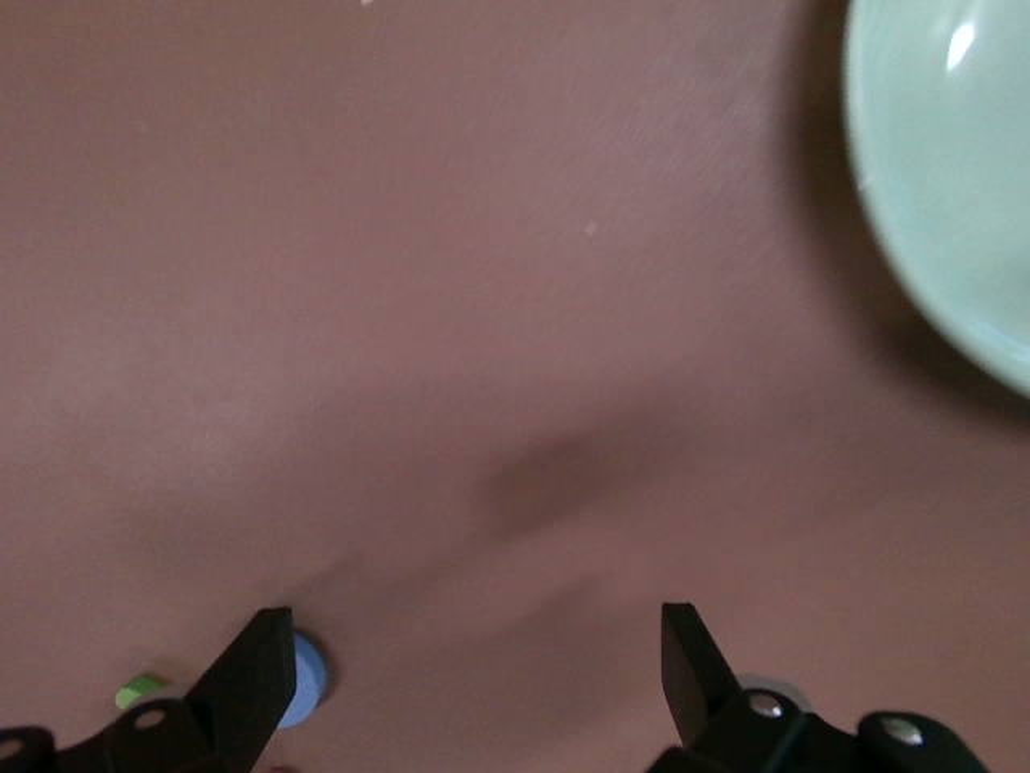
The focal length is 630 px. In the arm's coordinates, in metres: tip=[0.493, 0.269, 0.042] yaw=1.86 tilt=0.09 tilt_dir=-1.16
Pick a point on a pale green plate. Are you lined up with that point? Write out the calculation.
Pale green plate: pixel (935, 68)
Where the gripper would land: (497, 549)
Gap right in the image ≈ 0.128 m
Gap up in the image ≈ 0.147 m
Image right, in the arm's axes = (cos(yaw), sin(yaw)) = (cos(1.86), sin(1.86)) = (-0.285, 0.958)
Image up, in the arm's axes = (-sin(yaw), cos(yaw)) = (-0.958, -0.285)
Move = gap right · image right + gap up · image up = 0.128 · (-0.285, 0.958) + 0.147 · (-0.958, -0.285) = (-0.177, 0.081) m
Goal = tip + move = (0.493, 0.269) + (-0.177, 0.081) = (0.316, 0.350) m
Distance to move = √((-0.177)² + 0.081²) = 0.195 m
Lined up (within 0.02 m)? 0.195 ≥ 0.02, so no
